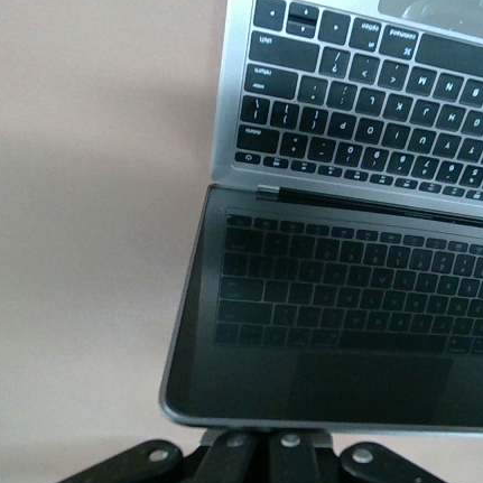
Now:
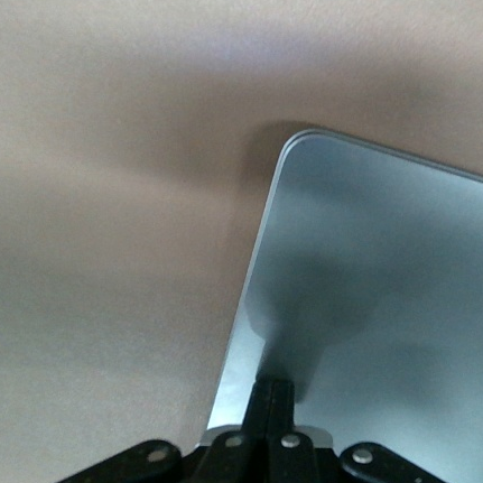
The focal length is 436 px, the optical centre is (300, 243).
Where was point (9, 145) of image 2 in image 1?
out of view
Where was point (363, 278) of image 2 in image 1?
out of view
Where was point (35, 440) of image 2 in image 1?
[104, 84]
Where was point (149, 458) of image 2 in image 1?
on the gripper
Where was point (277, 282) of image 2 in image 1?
out of view
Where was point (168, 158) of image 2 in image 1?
out of view
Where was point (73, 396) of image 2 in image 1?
[128, 33]
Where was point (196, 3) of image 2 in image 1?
out of view
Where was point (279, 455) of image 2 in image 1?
on the gripper
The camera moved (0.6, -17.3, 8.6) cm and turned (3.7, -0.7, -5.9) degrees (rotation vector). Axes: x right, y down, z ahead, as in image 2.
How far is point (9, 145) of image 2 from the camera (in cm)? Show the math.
Same point in image 1: out of view, so can't triangulate
Depth ≈ 12.2 cm
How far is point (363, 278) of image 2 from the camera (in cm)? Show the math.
Same point in image 1: out of view, so can't triangulate
Depth ≈ 14.3 cm
